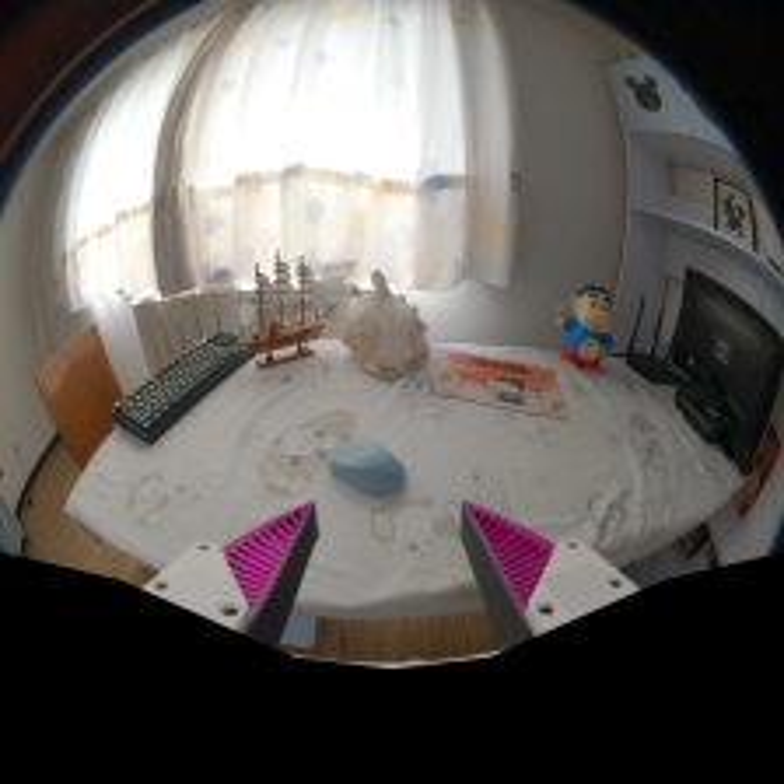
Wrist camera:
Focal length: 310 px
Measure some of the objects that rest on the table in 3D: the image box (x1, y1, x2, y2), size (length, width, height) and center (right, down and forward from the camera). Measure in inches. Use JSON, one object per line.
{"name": "light blue computer mouse", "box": [326, 441, 406, 497], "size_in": [3.6, 1.9, 1.3], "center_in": [-1.3, 3.7, 14.5]}

